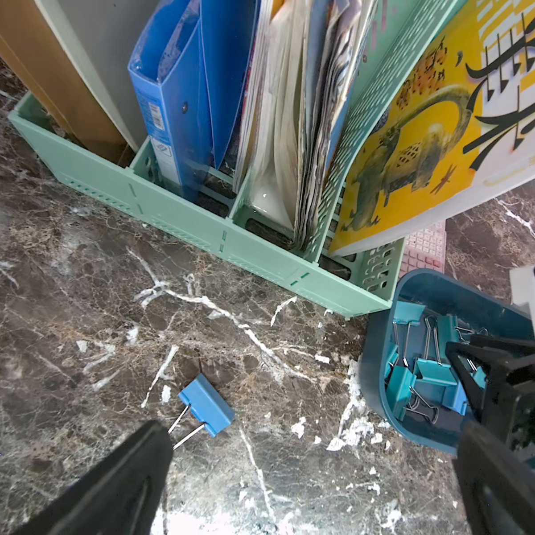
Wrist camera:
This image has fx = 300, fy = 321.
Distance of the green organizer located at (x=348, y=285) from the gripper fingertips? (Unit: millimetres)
Close to 182 mm.
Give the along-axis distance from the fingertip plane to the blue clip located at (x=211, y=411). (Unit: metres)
Close to 0.126 m.
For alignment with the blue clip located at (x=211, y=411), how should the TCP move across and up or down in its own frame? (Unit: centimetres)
In the gripper's frame, pointing the fingers straight at the blue clip located at (x=211, y=411) calls for a shift of 9.0 cm to the left and 14.5 cm down.
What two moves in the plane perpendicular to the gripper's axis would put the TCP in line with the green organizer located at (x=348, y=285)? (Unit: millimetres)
The gripper should go 34 mm to the right and 48 mm down.
